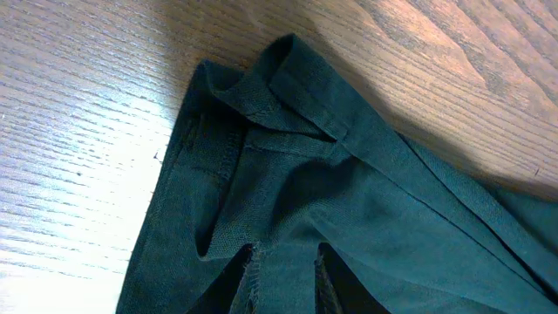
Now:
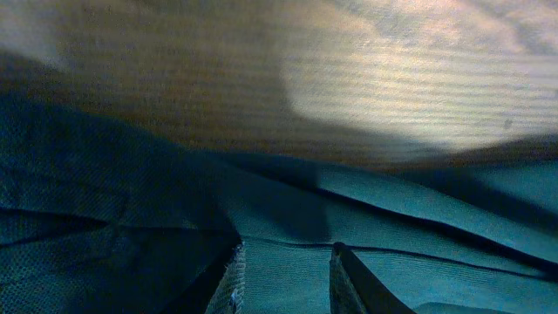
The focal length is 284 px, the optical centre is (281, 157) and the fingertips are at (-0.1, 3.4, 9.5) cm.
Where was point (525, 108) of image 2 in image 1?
[550, 165]
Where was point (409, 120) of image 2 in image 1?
[481, 147]
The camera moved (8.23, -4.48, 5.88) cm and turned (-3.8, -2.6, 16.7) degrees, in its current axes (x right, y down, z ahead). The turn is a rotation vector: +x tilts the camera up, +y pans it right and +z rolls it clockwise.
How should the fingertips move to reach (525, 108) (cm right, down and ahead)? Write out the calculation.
Match in image 1: (550, 165)
Lens distortion: small
Without the rotation = (550, 165) rotated by (3.8, 2.6, -16.7) degrees = (566, 62)
Shift in y = 62 - 108 = -46 px
Pixels from centre = 62 - 157 = -95 px
Depth = (focal length × move down - pixels from centre × move ahead) / shift = (284 × (-4.48) - (-95) × 5.88) / (-46) = (-1272.32 - (-558.6)) / (-46) = -713.72 / (-46) = 15.5 cm
Right of the camera ≈ 13.5 cm
Down from the camera ≈ -2.7 cm
From the fingertips = (right, down, depth) - fingertips = (13.5, -2.7, 15.5) - (-0.1, 3.4, 9.5) = (13.6, -6.1, 6.0) cm
If I closed now, would that point be between the fingertips? no
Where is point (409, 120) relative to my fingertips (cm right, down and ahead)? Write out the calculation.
Match in image 1: (481, 147)
Lens distortion: small
Without the rotation = (481, 147) rotated by (3.8, 2.6, -16.7) degrees = (488, 66)
Shift in x = 488 - 409 = 79 px
Pixels from centre = 488 - 281 = 207 px
Depth = (focal length × move right - pixels from centre × move ahead) / shift = (284 × 8.23 - 207 × 5.88) / 79 = (2337.32 - 1217.16) / 79 = 1120.16 / 79 = 14.2 cm
Right of the camera = (x - centre x) × depth / focal length = (409 - 281) × 14.2 / 284 = 6.4 cm
Down from the camera = (y - centre y) × depth / focal length = (120 - 157) × 14.2 / 284 = -1.8 cm
From the fingertips = (right, down, depth) - fingertips = (6.4, -1.8, 14.2) - (-0.1, 3.4, 9.5) = (6.5, -5.2, 4.7) cm
If I closed now, would that point be between the fingertips? no
